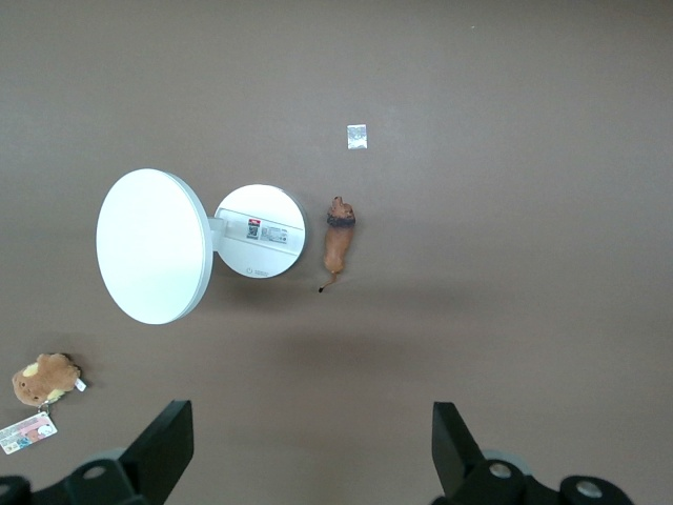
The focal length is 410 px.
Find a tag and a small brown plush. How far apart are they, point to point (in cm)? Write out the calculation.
Tag: pixel (19, 436), depth ~ 58.6 cm
Small brown plush: pixel (53, 376), depth ~ 54.7 cm
Difference across the image ~ 12.3 cm
Depth difference = 58.6 - 54.7 = 3.9 cm
Straight-line distance = sqrt(difference across the image**2 + depth difference**2) = sqrt(12.3**2 + 3.9**2) = 12.9 cm
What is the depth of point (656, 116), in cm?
50.2
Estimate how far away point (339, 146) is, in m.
0.521
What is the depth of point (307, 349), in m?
0.558
